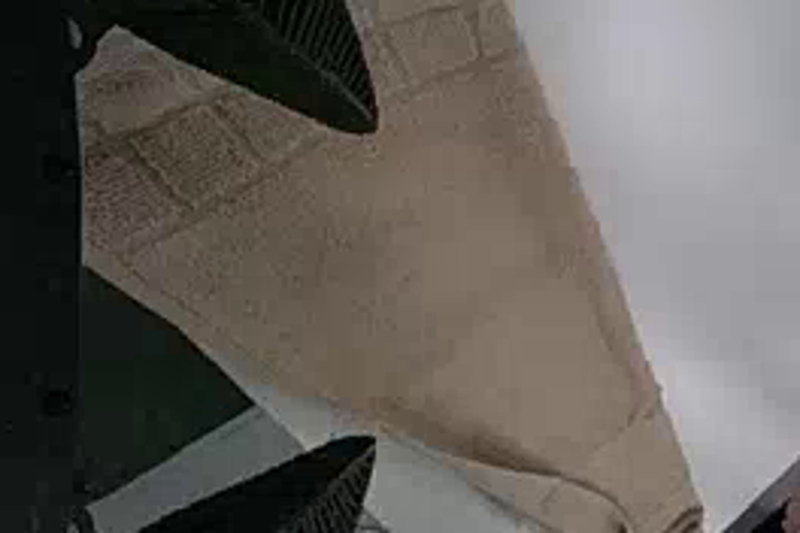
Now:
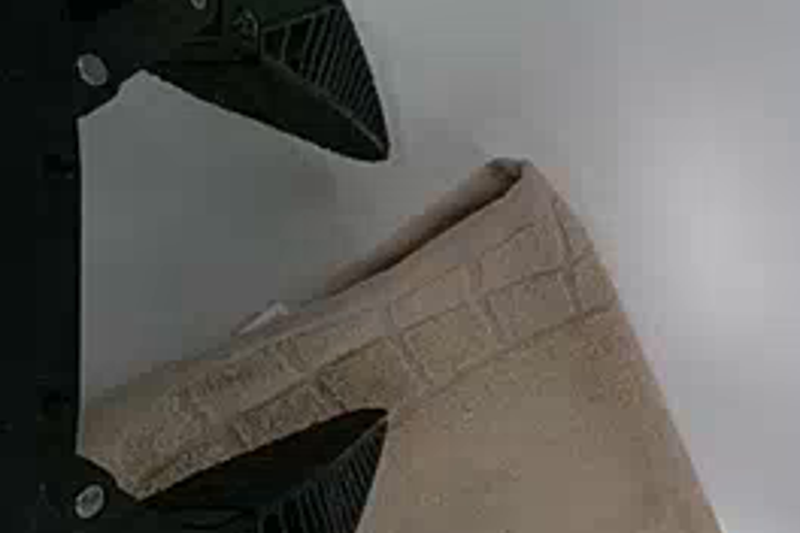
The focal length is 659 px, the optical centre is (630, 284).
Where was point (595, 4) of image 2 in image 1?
out of view
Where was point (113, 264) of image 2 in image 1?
out of view
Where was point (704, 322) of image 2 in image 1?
[610, 86]
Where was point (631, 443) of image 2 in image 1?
[535, 200]
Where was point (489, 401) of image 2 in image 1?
[391, 141]
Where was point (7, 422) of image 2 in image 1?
on the gripper
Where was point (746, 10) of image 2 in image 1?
out of view
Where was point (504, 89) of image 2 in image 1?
out of view
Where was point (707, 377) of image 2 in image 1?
[612, 143]
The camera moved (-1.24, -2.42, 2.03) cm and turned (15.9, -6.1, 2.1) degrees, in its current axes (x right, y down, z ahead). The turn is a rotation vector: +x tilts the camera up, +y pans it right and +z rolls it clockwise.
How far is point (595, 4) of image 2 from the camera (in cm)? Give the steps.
Same point in image 1: out of view, so can't triangulate
Estimated depth: about 22.7 cm
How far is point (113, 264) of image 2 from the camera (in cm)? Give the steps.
Same point in image 1: out of view, so can't triangulate
Estimated depth: about 16.7 cm
